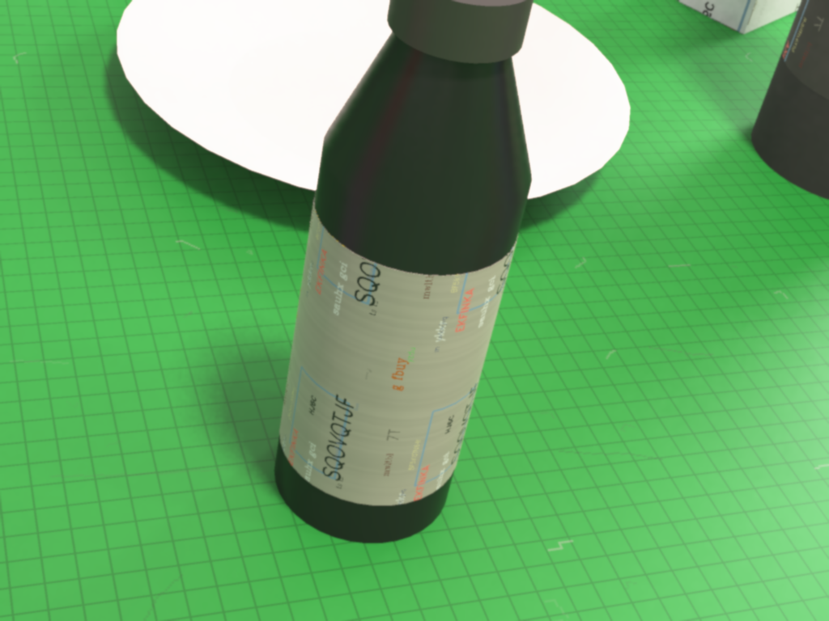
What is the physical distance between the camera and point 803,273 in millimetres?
489

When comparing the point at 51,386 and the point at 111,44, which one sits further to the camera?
the point at 111,44

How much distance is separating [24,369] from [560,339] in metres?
0.17

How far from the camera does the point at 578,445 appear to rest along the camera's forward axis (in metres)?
0.39

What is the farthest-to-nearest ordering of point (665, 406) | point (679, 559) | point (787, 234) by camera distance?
point (787, 234) > point (665, 406) > point (679, 559)

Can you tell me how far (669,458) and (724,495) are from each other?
0.02 m

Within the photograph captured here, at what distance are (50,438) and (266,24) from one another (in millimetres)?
253

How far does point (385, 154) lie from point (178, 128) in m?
0.19

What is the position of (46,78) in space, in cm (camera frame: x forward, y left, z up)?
(50.5, 14.1, 8.9)

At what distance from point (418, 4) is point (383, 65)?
0.78 inches

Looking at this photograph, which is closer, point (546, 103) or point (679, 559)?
point (679, 559)

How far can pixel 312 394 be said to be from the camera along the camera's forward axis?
0.33 metres

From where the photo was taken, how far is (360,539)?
349mm

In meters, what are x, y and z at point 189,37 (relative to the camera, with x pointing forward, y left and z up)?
(0.525, 0.090, 0.109)

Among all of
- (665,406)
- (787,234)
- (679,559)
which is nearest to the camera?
(679,559)

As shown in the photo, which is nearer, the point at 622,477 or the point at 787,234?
the point at 622,477

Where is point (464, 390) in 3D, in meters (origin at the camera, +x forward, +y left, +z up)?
(0.328, -0.012, -0.020)

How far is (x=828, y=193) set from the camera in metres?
0.53

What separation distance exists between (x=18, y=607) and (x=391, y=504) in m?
0.10

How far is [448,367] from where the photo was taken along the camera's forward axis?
0.32 metres

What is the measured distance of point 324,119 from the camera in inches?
20.04

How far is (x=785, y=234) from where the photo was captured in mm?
509

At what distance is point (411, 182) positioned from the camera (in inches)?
11.14
